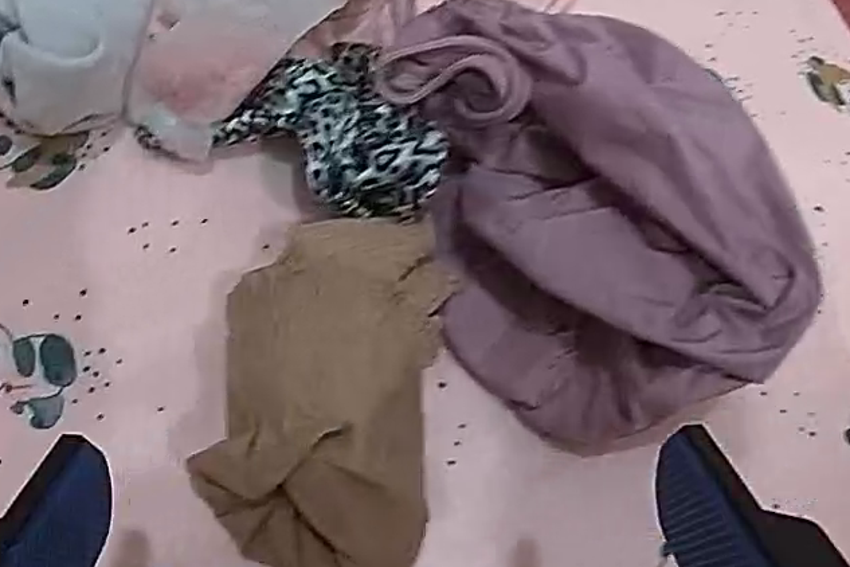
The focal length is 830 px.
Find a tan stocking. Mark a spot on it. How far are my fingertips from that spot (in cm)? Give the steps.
Where the fingertips would meet: pixel (384, 434), depth ≈ 13.1 cm
Tan stocking: pixel (328, 401), depth ≈ 17.1 cm
Forward = object depth − fingertip depth = 17.1 − 13.1 = 4.0 cm
Right of the fingertips ≈ -1.2 cm
Down from the fingertips ≈ 0.3 cm
Straight-line distance = √(forward² + right² + down²) = √(4.0² + (-1.2)² + 0.3²) = 4.2 cm
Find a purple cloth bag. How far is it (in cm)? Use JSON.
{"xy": [623, 212], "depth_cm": 18.8}
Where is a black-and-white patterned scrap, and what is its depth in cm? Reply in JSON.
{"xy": [355, 139], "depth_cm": 20.3}
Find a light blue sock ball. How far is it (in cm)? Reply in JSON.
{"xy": [46, 24], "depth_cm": 19.0}
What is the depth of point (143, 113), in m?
0.22
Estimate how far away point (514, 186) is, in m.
0.20
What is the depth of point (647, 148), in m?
0.18
